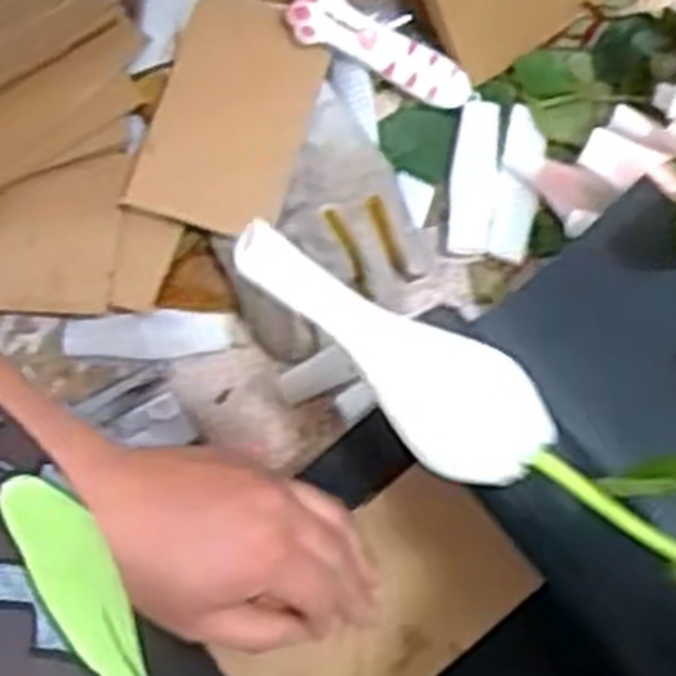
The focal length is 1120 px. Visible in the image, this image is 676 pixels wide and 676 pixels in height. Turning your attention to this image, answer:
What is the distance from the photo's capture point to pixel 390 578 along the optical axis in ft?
1.704

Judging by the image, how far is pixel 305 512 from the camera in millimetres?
476

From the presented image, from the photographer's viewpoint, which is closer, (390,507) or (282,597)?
(282,597)

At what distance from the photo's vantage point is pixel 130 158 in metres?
0.601

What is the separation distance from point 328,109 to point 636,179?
18.1 cm

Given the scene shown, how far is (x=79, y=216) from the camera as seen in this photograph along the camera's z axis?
59.0 centimetres

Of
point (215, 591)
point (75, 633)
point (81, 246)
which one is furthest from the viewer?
point (81, 246)

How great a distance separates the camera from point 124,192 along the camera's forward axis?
0.596 metres

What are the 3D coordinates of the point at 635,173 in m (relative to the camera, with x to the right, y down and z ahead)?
(0.143, -0.079, 0.529)

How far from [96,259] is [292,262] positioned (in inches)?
13.78

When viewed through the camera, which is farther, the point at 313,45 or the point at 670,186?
the point at 313,45

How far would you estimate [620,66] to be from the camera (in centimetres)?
64.1

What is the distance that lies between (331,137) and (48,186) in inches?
6.08

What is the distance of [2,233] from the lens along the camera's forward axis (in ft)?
1.952

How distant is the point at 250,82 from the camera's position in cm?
61.6

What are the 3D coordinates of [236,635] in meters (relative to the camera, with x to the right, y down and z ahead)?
(-0.042, 0.122, 0.469)

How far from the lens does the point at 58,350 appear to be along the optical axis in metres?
0.609

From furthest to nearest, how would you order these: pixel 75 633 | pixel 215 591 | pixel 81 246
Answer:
pixel 81 246 > pixel 215 591 > pixel 75 633

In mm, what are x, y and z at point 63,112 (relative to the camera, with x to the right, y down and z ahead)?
(-149, -123, 608)

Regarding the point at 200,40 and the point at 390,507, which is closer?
the point at 390,507

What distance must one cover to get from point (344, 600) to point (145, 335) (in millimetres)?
184

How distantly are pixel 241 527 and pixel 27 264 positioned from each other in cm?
22.1
